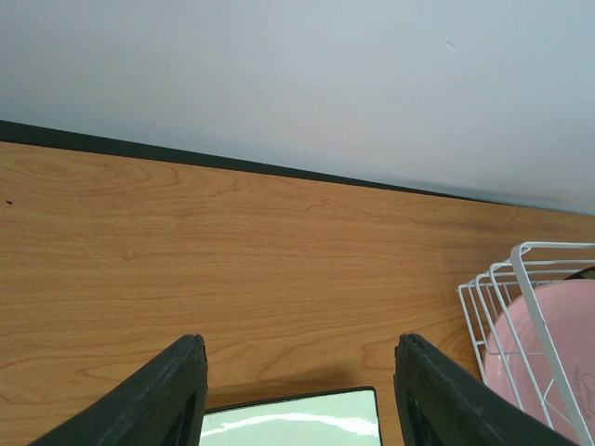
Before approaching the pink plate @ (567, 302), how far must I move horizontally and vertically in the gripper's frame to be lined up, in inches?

right 9.9 inches, then down 5.3 inches

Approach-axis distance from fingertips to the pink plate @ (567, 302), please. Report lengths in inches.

approximately 8.1 inches

